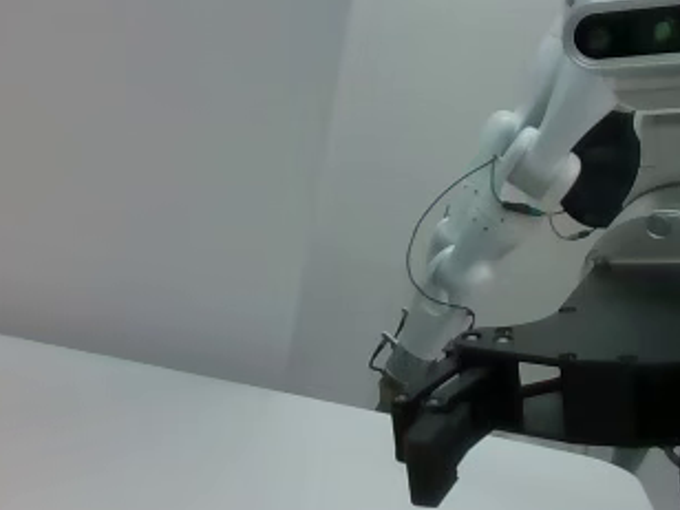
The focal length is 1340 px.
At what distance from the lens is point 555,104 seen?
1.784 meters

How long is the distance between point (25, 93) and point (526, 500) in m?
0.370

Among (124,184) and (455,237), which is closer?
(124,184)

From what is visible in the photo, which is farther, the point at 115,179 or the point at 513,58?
the point at 513,58

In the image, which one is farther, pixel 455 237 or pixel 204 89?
pixel 455 237

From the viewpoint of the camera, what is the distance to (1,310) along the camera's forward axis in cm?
80.8

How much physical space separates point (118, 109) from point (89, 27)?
51 millimetres

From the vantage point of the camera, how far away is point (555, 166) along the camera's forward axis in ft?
5.808

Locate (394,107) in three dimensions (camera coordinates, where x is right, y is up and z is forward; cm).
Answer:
(10.1, 27.7, 251.3)

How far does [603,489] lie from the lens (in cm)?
71.2

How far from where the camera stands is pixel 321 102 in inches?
31.03

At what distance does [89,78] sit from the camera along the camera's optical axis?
2.581ft

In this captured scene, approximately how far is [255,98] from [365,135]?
174.7 centimetres

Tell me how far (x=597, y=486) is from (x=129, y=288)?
292 mm

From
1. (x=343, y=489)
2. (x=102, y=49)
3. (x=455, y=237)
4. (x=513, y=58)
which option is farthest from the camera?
(x=513, y=58)

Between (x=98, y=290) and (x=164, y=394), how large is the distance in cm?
11.1

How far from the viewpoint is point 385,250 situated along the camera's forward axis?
8.376ft

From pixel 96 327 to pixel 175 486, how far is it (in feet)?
0.760

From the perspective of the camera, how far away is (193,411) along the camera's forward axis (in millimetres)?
703

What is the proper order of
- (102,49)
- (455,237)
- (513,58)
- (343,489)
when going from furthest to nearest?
(513,58)
(455,237)
(102,49)
(343,489)

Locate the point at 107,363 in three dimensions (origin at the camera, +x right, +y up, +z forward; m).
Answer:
(-0.132, -0.061, 0.758)

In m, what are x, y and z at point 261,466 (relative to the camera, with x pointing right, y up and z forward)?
(-0.037, -0.101, 0.644)

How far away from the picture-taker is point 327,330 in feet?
8.453
